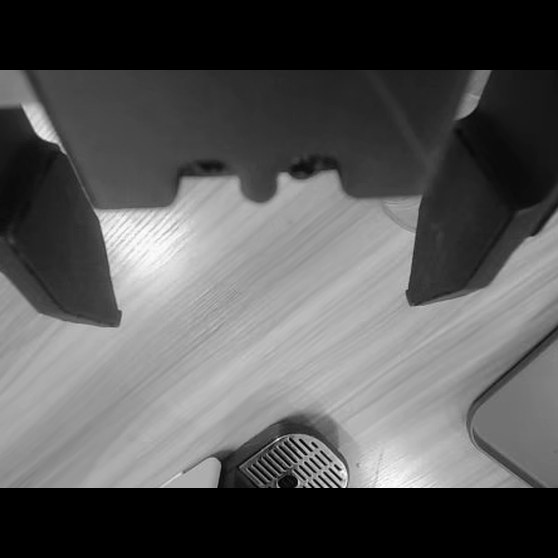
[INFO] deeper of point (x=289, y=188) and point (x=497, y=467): point (x=497, y=467)
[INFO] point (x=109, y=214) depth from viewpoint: 11 inches
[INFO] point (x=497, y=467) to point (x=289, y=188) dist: 13 inches
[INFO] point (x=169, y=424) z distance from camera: 14 inches
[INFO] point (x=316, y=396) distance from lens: 13 inches
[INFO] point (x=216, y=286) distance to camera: 12 inches
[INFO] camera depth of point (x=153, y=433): 14 inches
